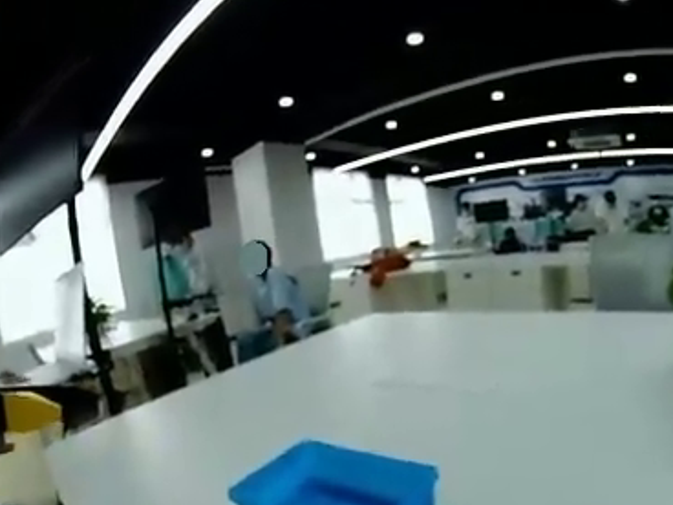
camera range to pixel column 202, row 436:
0.556 meters
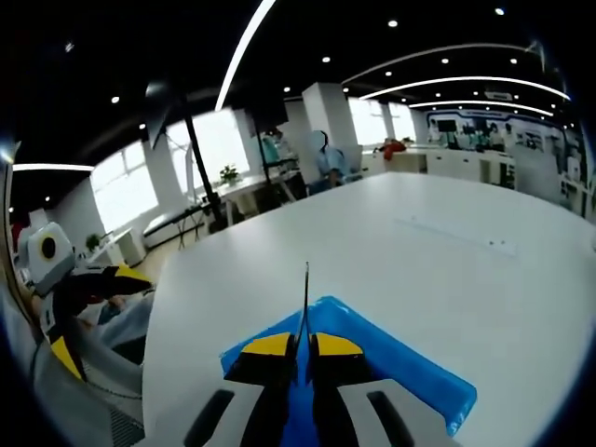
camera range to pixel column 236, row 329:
0.237 meters
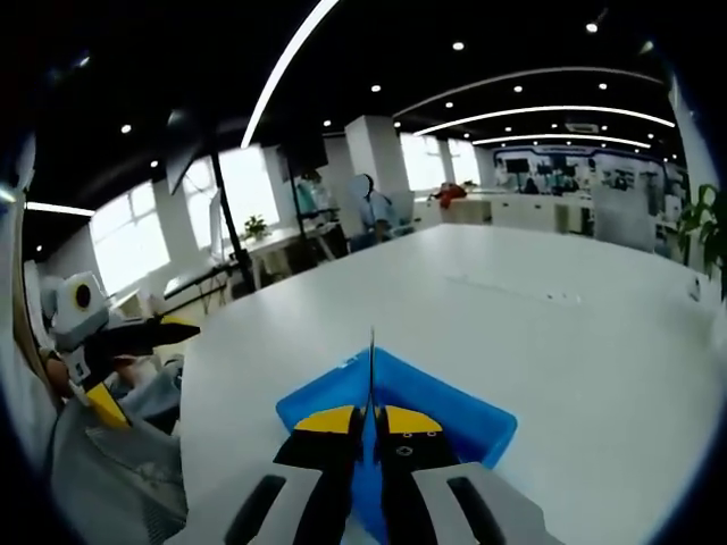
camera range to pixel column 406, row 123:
4.115 meters
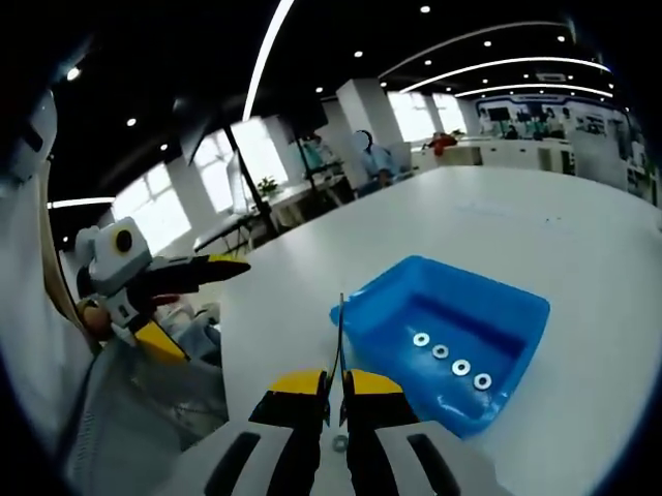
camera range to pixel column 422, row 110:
4.230 meters
